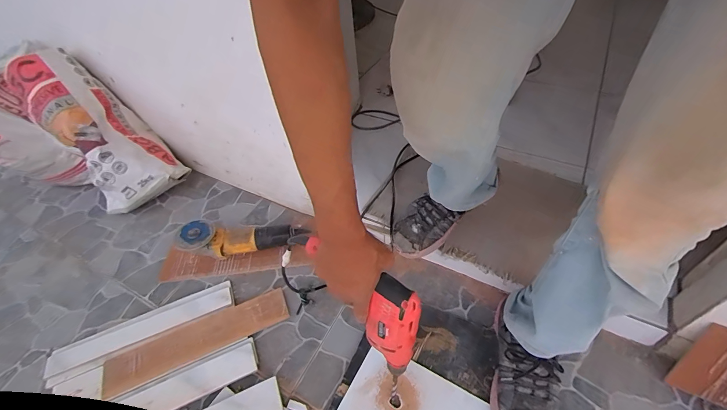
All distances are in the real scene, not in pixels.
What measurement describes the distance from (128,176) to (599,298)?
109.0cm

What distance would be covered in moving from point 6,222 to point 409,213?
1.246m

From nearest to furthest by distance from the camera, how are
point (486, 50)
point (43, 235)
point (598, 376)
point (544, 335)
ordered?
point (486, 50) < point (544, 335) < point (598, 376) < point (43, 235)

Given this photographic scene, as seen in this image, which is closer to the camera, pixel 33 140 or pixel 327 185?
pixel 327 185

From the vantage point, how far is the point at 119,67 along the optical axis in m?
0.875

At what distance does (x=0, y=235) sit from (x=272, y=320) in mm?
929

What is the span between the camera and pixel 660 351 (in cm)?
65.1

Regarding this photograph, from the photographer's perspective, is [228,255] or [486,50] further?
[228,255]

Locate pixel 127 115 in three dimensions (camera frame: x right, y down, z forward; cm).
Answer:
(-71.1, -26.8, 103.4)

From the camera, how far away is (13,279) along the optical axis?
0.898 m

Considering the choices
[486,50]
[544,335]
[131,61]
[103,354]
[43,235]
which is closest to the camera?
[486,50]

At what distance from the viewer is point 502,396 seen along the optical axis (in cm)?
60.2

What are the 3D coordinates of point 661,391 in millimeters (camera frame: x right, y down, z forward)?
(544, 340, 627)

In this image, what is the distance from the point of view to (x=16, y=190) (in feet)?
3.842

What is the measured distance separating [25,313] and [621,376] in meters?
1.336

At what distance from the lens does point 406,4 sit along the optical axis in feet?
1.162

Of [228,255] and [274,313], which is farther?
[228,255]

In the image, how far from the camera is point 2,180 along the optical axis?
123.6 cm

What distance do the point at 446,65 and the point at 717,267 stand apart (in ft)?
1.972

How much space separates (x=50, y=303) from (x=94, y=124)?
0.473 metres

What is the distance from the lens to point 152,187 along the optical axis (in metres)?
0.988

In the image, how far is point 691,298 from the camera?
0.592 m

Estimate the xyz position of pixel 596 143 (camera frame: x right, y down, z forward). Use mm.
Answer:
(680, -180, 1004)
